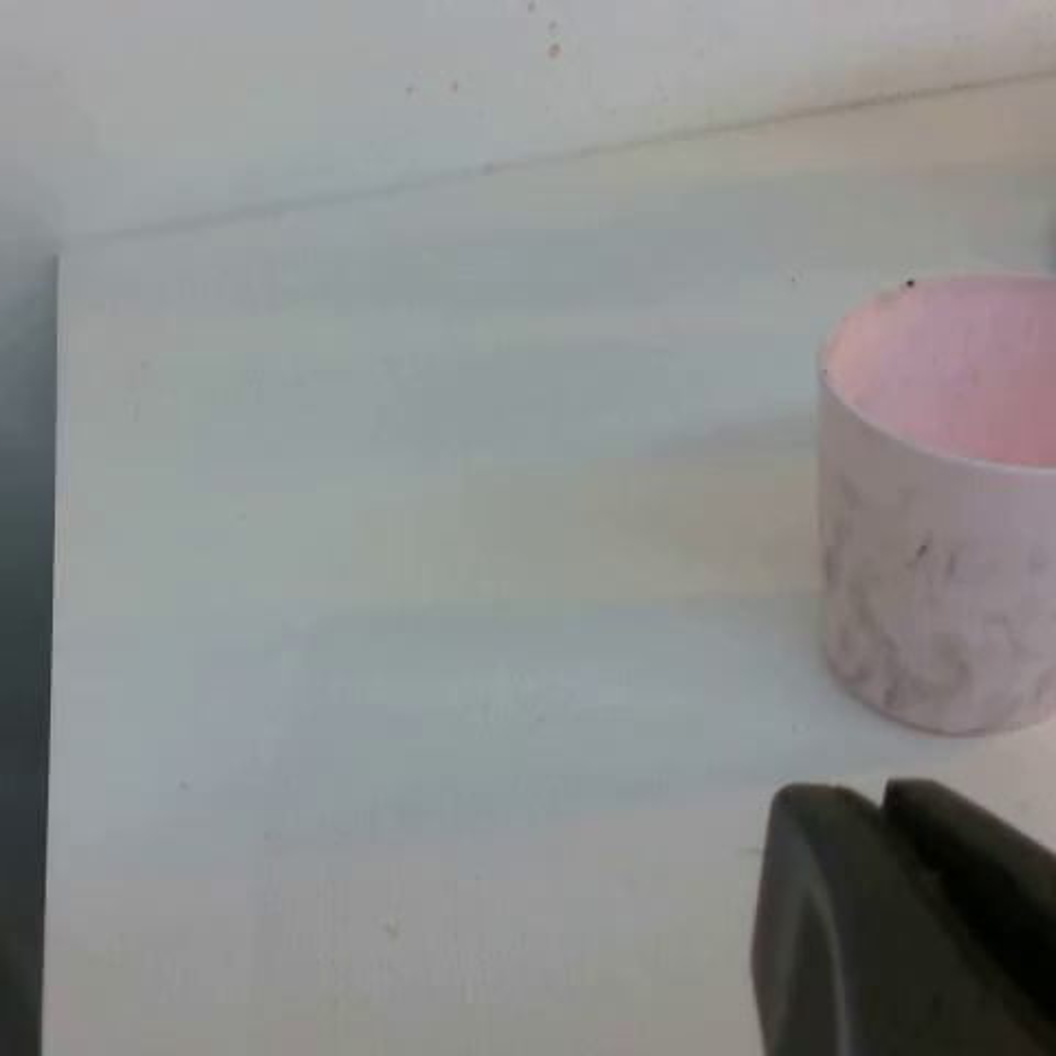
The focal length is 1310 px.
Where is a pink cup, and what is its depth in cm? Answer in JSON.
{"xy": [955, 621], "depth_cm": 27.7}
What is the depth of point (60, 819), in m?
0.311
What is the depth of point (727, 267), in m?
0.467
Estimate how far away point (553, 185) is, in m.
0.527
